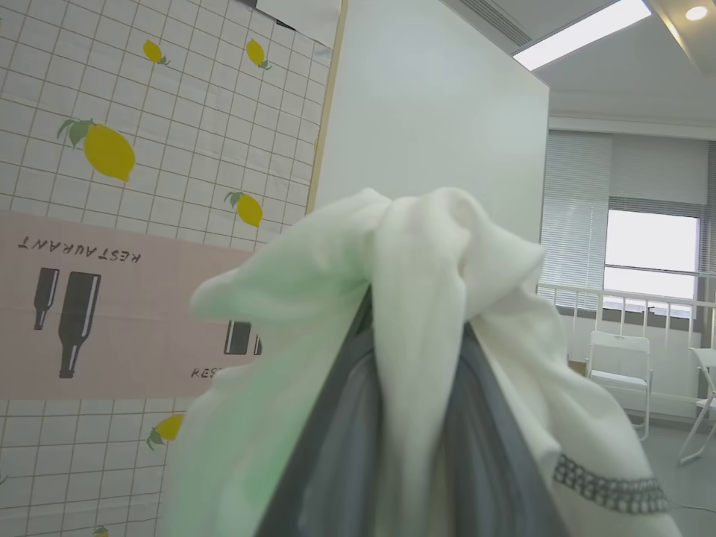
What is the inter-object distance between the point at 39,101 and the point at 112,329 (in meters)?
0.398

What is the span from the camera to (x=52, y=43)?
606mm

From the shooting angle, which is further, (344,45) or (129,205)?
(344,45)

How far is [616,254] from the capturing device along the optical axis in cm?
307.1

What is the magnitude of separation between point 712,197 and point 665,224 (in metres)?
0.487

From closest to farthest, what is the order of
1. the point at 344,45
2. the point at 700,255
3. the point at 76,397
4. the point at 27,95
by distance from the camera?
the point at 27,95 → the point at 76,397 → the point at 344,45 → the point at 700,255

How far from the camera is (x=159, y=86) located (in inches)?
26.67

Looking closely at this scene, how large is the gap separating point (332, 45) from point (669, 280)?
3.612 m

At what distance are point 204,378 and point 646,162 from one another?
3.921 metres

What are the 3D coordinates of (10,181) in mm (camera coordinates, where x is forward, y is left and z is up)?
(609, 558, 140)

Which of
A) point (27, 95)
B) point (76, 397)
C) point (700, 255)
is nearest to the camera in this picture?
point (27, 95)

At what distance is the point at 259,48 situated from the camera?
0.734 meters

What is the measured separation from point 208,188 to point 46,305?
0.333m

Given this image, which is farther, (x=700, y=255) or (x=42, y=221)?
(x=700, y=255)

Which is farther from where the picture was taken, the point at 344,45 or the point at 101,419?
the point at 344,45

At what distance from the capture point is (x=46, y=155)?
62.4 centimetres

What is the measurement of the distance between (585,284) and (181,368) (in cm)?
339.0

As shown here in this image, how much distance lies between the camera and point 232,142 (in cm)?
70.6

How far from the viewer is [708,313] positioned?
282.6 centimetres

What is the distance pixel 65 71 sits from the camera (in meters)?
0.623

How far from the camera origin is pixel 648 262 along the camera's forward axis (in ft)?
9.829

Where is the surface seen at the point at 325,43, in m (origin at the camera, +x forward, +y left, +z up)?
(0.774, 0.071, 0.486)

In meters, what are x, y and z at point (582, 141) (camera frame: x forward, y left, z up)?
(3.172, -2.102, 1.197)
